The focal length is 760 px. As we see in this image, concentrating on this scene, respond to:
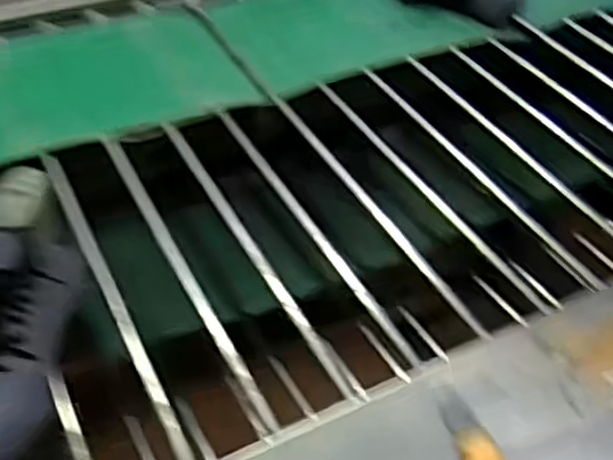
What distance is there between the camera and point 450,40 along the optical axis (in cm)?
111.8

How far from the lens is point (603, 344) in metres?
0.600

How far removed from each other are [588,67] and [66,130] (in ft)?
2.302

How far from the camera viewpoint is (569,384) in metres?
0.580

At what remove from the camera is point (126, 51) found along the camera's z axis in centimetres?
106.8

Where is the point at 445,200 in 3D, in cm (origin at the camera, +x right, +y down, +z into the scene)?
(15.7, -3.2, 83.4)

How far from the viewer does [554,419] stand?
55.2 cm

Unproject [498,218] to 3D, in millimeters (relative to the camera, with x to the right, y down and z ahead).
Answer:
(215, -12, 825)

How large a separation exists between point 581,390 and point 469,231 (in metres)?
0.250

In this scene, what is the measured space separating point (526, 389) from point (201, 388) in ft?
1.701

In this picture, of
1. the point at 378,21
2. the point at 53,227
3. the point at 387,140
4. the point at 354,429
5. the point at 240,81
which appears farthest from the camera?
the point at 378,21

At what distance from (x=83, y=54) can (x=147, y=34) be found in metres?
0.088

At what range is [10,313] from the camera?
61.2 cm

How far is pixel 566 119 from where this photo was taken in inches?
37.95

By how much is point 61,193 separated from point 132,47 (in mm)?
276

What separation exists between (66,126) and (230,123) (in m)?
0.197

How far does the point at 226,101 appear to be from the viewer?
3.274 ft

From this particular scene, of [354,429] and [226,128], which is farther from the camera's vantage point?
[226,128]

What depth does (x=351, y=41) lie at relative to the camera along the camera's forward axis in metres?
1.091

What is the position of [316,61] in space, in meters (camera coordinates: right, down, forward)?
(0.020, -0.225, 1.057)

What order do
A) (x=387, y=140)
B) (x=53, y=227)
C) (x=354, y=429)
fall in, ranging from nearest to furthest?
(x=354, y=429)
(x=53, y=227)
(x=387, y=140)

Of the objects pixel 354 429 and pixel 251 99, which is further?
pixel 251 99
